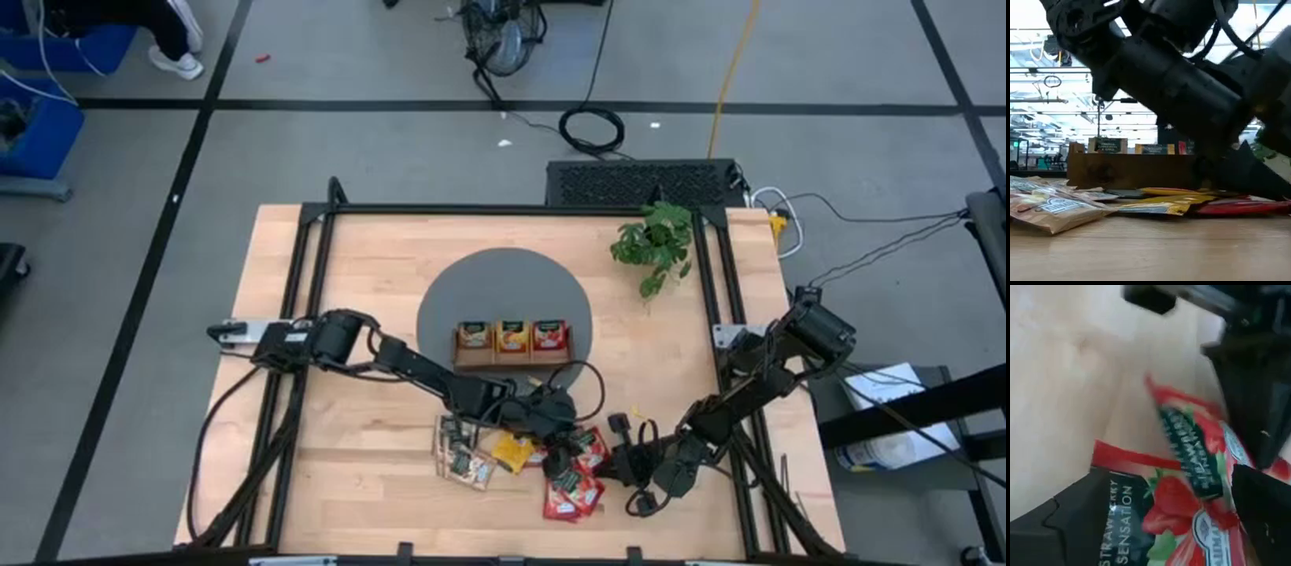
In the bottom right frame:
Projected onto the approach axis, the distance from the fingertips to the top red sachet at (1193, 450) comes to 10 millimeters.
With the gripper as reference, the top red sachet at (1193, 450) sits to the right.
